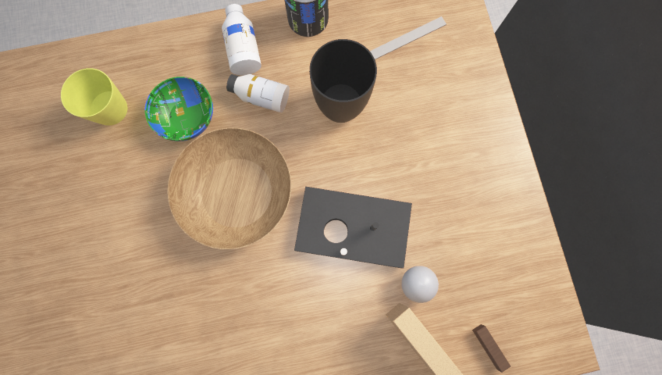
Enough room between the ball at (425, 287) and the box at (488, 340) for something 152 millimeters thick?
No
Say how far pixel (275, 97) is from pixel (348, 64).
131 millimeters
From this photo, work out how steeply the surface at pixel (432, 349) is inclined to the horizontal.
0 degrees
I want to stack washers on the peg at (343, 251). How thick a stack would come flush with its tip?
20 millimeters
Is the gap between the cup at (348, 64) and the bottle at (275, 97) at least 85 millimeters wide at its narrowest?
No
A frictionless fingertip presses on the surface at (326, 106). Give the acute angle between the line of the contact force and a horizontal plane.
2 degrees
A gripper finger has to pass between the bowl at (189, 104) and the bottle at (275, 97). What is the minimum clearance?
29 millimeters
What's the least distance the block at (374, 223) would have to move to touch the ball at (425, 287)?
6 millimeters
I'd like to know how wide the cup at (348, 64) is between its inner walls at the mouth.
94 millimeters
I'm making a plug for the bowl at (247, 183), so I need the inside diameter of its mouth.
190 millimeters
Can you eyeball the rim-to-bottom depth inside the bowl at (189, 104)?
37 millimeters
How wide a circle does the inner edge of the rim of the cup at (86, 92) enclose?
79 millimeters
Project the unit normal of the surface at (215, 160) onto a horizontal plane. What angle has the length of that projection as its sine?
40 degrees
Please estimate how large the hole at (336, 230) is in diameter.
39 millimeters
